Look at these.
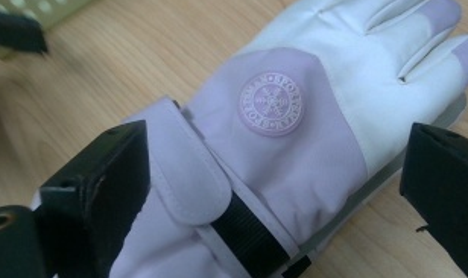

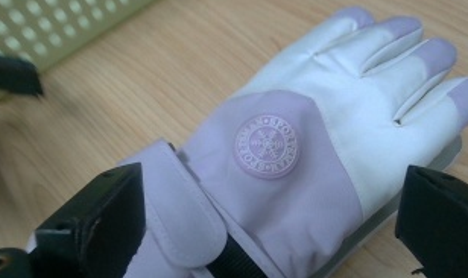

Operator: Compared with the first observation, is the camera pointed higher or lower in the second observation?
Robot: Higher
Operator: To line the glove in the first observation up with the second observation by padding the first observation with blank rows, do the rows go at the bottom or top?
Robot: Top
